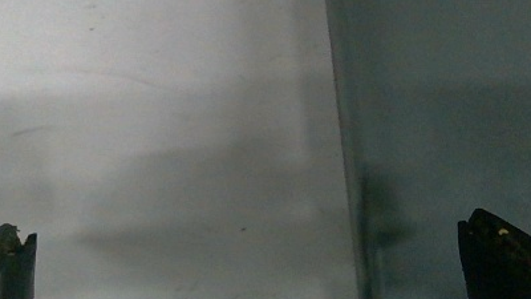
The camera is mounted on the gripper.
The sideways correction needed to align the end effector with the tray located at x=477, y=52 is 0.054m right.
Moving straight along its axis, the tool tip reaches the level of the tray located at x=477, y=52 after 0.036m.
